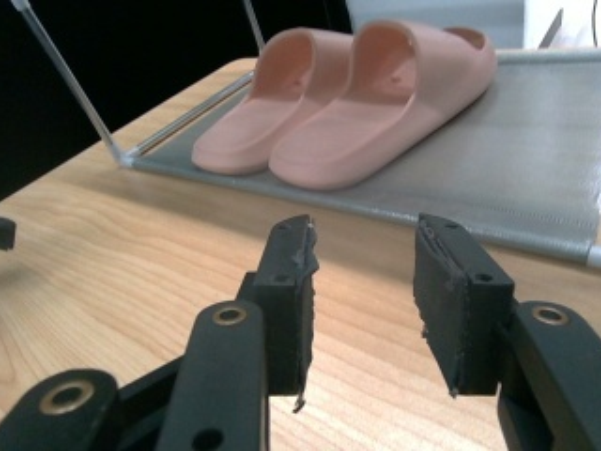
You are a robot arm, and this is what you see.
Prompt: Along the viewing direction, how far away is the spot at (32,53)?
Response: roughly 1.051 metres

Prompt: What is the depth value of the pink slippers at (346,93)?
Response: roughly 0.361 metres

Prompt: What's the depth to the spot at (427,243)?
Response: roughly 0.090 metres

